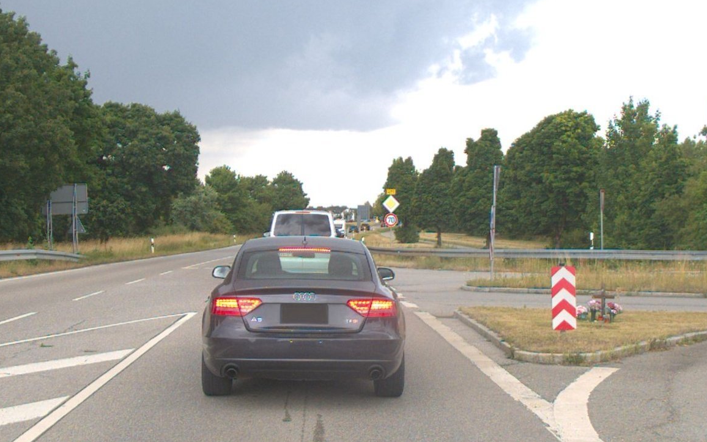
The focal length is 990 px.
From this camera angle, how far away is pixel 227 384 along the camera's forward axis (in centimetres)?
850

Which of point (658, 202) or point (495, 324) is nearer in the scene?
point (495, 324)

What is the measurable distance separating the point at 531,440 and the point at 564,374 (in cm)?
338

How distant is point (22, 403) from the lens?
8401 mm

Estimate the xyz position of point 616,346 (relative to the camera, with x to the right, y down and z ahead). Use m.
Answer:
(3.13, 1.42, 11.83)

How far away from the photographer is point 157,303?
20.1 meters

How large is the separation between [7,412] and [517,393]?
4.52 metres

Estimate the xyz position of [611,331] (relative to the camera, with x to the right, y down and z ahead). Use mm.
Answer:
(3521, 1440, 13573)

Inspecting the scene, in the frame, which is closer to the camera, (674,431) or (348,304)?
(674,431)

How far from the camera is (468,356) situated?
462 inches

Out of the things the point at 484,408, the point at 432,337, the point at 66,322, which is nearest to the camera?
the point at 484,408

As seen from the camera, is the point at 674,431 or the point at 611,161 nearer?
the point at 674,431

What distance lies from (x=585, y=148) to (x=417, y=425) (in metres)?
59.0

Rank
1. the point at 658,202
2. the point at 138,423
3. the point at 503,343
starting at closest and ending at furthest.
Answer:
1. the point at 138,423
2. the point at 503,343
3. the point at 658,202

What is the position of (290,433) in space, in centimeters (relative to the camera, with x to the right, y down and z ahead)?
(-49, 159, 771)

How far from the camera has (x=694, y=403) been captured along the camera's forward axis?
8687 millimetres

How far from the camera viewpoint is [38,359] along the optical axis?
36.7 ft

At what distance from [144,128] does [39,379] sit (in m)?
62.5

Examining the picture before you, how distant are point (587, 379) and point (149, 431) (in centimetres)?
474

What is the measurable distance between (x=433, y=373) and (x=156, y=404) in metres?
3.25

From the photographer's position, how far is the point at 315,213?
24.7 m

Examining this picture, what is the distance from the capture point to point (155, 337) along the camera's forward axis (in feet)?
44.4

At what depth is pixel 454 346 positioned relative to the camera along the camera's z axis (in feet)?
41.4
